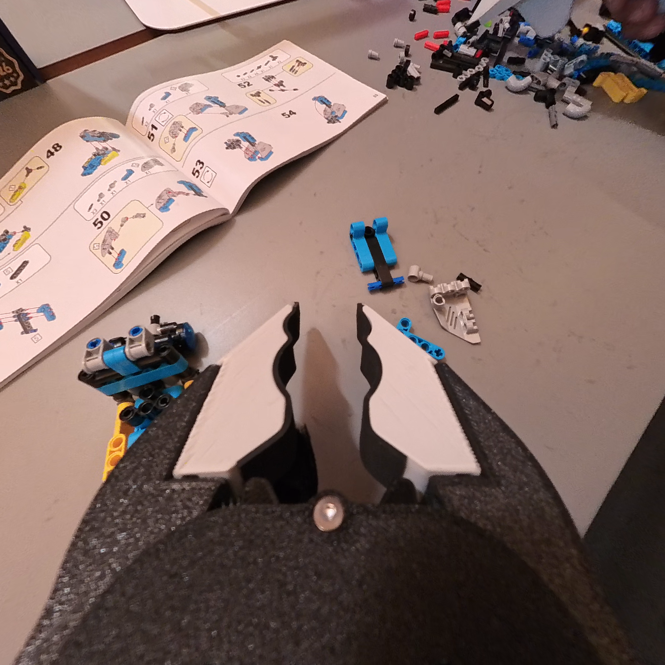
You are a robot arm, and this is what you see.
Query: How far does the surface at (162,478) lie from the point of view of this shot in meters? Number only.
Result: 0.061
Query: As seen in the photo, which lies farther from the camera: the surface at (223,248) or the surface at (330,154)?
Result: surface at (330,154)
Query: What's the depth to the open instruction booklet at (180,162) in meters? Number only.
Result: 0.208
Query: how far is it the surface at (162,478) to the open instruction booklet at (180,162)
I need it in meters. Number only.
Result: 0.229
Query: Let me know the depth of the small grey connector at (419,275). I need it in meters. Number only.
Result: 0.181
